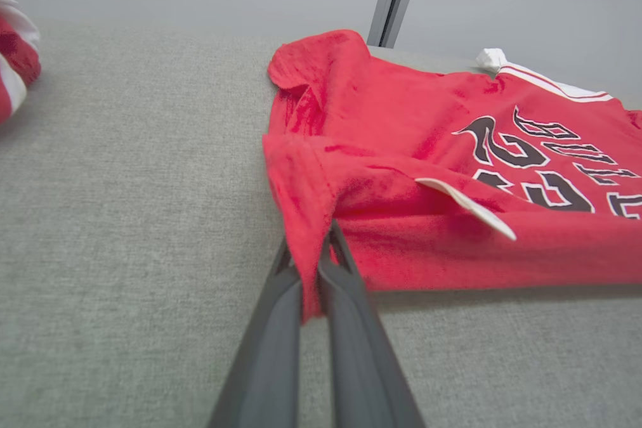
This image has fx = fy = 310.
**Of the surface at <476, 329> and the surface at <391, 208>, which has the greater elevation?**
The surface at <391, 208>.

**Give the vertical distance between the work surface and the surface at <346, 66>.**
21 mm.

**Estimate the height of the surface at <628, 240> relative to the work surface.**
30 mm.

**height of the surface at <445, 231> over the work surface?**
29 mm.

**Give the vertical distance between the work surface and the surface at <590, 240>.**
30 mm.

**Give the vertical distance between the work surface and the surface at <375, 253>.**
20 mm.

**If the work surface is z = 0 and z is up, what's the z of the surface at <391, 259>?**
17 mm.

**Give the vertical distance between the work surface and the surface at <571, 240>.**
30 mm.

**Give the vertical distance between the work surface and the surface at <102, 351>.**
0 mm.

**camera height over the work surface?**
133 mm.

